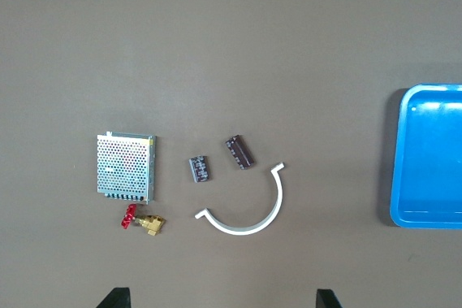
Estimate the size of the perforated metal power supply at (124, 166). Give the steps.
Physical size ≈ 12.5 cm
Edges: (124, 199), (126, 133)
Apparent size = √((126 - 124)² + (199 - 133)²) = 66 px
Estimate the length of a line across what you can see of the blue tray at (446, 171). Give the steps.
Physical size ≈ 26.3 cm
Edges: (445, 84), (445, 227)
Apparent size = 227 - 84 = 143 px
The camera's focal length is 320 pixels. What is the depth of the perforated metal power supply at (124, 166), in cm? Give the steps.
Distance from the camera = focal length × physical size / apparent size = 320 × 12.5 / 66 = 60.6 cm
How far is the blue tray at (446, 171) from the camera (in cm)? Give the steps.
Distance from the camera = focal length × physical size / apparent size = 320 × 26.3 / 143 = 58.9 cm
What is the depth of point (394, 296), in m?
0.657
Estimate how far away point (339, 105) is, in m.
0.590
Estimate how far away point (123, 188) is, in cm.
59.9
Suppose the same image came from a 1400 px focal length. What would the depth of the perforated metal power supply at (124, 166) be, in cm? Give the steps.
Distance from the camera = focal length × physical size / apparent size = 1400 × 12.5 / 66 = 265.2 cm
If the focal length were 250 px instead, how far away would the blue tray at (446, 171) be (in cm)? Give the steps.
Distance from the camera = focal length × physical size / apparent size = 250 × 26.3 / 143 = 46.0 cm
